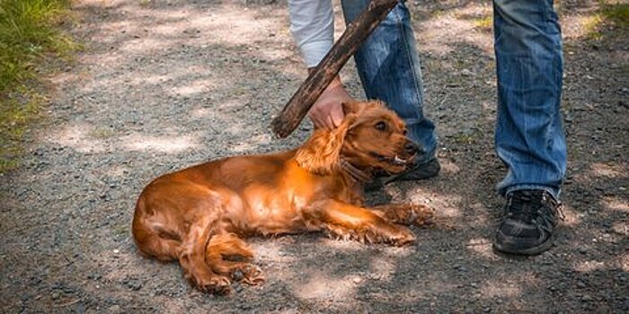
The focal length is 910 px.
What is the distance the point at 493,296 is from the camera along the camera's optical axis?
3.56 meters

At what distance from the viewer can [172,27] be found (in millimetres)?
7191

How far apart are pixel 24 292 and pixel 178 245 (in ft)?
2.18

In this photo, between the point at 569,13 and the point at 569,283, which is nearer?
the point at 569,283

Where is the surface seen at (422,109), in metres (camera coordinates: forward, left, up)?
(4.54, -0.54, 0.24)

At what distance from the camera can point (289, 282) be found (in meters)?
3.73

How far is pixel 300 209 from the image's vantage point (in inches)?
158

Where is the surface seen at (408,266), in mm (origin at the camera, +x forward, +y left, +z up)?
(3826, -396, -460)

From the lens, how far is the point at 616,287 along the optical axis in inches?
141

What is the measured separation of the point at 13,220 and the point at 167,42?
110 inches

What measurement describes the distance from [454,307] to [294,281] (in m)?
0.67

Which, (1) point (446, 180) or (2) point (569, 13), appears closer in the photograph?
(1) point (446, 180)

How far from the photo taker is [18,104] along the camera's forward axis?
580 centimetres

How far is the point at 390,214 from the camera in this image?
4.18 metres

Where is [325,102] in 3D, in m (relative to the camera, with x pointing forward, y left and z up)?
(4.11, -0.05, 0.25)

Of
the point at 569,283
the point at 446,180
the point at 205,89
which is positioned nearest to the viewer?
the point at 569,283

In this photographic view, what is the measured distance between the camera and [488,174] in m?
4.66

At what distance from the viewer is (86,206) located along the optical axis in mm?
4484

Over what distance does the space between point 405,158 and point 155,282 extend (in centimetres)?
122

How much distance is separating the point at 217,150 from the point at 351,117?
126 centimetres

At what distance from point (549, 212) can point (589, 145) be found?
3.72 feet

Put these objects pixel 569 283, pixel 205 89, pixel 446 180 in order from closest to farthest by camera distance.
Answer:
pixel 569 283 → pixel 446 180 → pixel 205 89

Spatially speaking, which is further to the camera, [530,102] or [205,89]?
[205,89]
